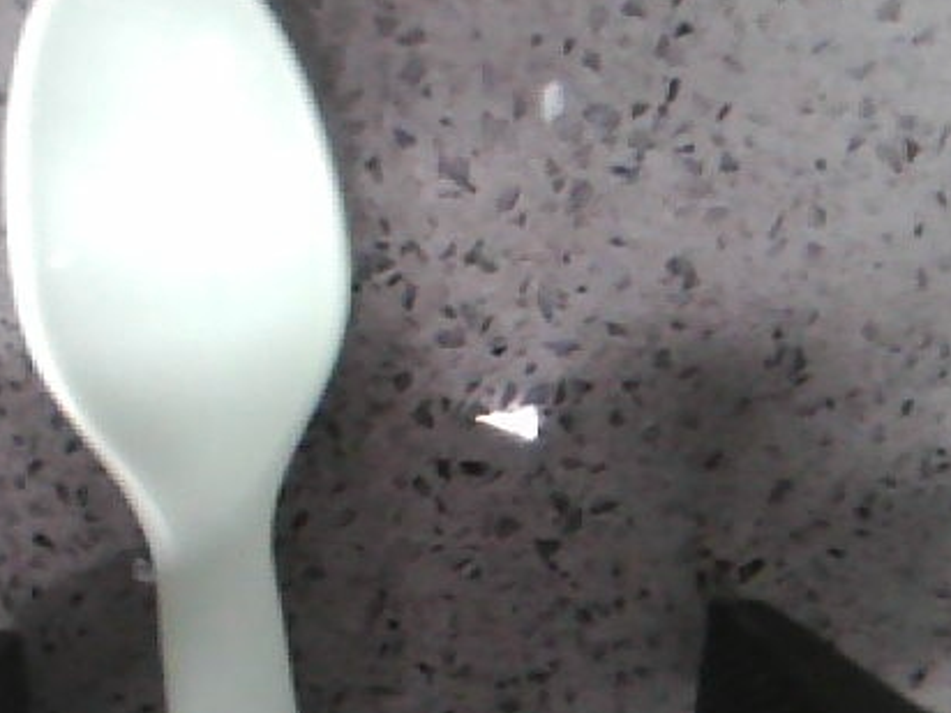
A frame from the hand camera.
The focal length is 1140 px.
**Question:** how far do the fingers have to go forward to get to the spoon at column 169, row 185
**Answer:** 0.008m

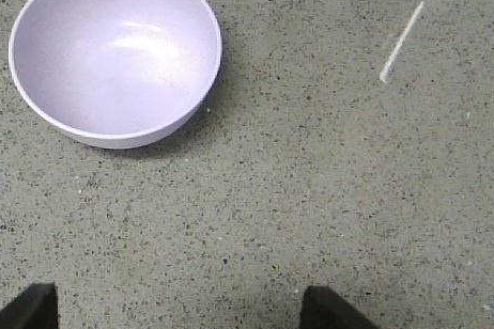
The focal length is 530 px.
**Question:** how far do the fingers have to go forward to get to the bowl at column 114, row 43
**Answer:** 0.295m

